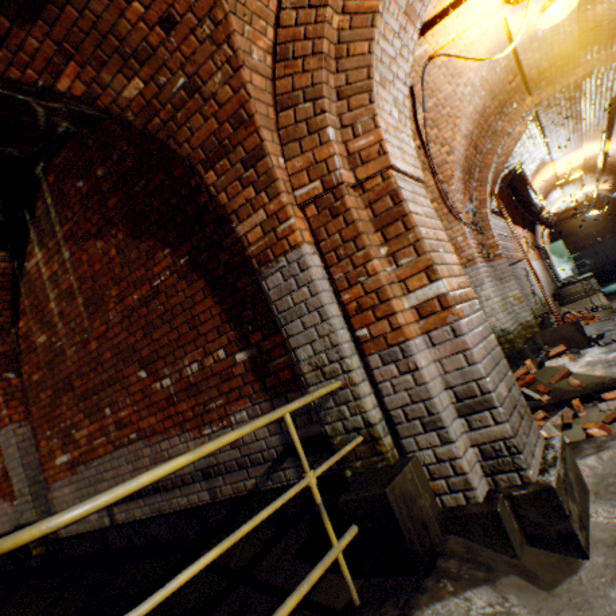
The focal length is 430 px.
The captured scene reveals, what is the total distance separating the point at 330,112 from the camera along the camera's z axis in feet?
9.46

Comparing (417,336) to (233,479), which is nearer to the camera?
(417,336)

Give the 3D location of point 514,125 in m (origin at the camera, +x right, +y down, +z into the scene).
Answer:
(3.93, -3.48, 8.09)

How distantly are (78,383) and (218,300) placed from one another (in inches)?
98.0

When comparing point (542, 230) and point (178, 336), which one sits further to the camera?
point (542, 230)

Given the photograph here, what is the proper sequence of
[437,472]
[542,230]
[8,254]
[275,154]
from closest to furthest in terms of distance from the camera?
1. [437,472]
2. [275,154]
3. [8,254]
4. [542,230]

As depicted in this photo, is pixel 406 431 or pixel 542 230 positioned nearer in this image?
pixel 406 431

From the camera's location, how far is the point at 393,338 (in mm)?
2754

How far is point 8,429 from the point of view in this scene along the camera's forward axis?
562 centimetres

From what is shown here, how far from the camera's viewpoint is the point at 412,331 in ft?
9.07

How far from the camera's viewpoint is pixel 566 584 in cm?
218

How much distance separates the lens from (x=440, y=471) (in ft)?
8.77

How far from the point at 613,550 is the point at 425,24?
17.2 feet

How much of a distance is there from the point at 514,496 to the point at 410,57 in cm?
315

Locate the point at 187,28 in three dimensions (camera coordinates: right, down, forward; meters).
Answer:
(-0.79, -1.85, 2.77)

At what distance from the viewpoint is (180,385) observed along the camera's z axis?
4.04 m

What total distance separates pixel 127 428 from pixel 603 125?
13.1 meters

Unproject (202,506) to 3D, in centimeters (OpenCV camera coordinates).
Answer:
(-94, 176, 390)

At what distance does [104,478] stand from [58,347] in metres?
1.63

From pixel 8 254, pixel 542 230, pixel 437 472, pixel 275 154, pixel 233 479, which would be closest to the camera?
pixel 437 472

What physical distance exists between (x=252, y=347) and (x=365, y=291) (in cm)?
117

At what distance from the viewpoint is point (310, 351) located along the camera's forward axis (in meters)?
3.00

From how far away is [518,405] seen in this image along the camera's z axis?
9.60 feet
